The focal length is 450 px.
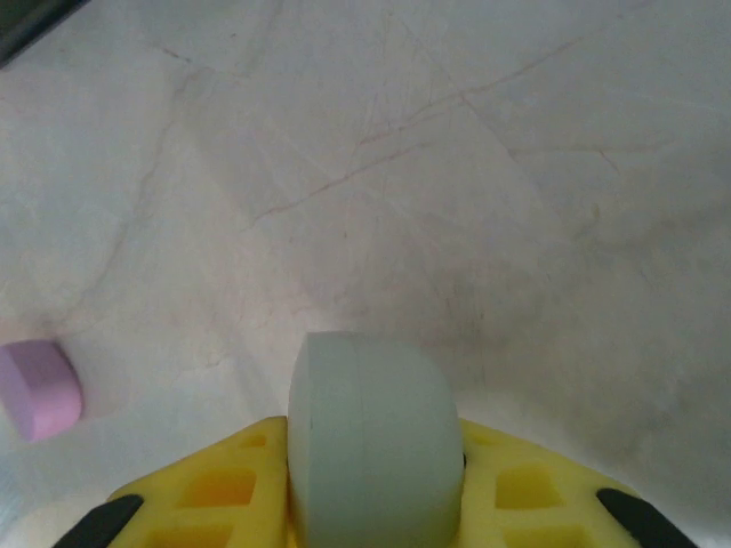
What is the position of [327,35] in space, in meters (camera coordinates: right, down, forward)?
(-0.009, -0.065, 0.122)

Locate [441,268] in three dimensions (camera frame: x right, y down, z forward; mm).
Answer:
(20, -2, 110)

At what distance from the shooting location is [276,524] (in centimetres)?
5.7

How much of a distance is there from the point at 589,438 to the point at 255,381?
10.5cm

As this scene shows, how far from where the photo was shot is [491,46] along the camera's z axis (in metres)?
0.097

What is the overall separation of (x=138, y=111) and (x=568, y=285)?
173mm

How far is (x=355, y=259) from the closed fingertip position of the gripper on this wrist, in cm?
5.1

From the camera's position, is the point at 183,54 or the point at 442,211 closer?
the point at 442,211

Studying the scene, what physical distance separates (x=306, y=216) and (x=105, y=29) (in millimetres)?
137

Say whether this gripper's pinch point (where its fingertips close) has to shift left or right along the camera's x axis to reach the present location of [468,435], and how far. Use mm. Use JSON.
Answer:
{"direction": "right", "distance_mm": 18}

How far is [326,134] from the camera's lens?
12.6 centimetres

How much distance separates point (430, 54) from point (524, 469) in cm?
9.0

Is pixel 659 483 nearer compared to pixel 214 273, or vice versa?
pixel 659 483

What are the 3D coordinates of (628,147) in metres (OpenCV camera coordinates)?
(0.051, -0.024, 0.084)

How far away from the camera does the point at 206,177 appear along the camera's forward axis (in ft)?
0.522

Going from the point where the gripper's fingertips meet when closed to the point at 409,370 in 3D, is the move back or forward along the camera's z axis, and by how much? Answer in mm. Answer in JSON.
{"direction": "back", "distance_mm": 21}

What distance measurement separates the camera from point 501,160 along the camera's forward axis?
9.8 centimetres

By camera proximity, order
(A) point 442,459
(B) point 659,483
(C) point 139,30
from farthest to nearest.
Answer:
(C) point 139,30, (B) point 659,483, (A) point 442,459

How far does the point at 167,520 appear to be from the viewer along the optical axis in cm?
5.7

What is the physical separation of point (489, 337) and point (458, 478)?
0.144ft

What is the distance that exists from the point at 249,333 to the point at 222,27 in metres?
0.102

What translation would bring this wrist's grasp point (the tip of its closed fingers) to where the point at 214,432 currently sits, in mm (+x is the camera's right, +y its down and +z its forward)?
(-58, 26, 81)

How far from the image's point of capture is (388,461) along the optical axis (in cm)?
6.3

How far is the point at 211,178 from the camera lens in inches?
6.20

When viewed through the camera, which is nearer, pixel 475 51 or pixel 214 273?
pixel 475 51

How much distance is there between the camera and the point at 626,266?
87 mm

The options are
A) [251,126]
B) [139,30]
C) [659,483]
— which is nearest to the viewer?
[659,483]
